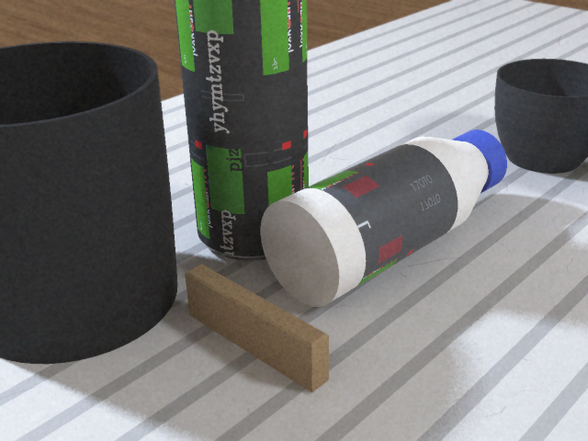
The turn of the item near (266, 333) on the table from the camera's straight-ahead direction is 46°.
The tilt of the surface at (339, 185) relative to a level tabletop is 0°.
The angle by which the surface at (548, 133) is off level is 82°.
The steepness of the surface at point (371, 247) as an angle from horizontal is 78°.
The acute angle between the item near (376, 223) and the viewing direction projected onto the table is 48°.
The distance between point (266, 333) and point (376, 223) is 0.063 metres.
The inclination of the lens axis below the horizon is 30°.
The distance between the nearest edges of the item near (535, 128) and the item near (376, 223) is 0.037 metres.
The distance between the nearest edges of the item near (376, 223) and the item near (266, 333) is 0.027 metres.
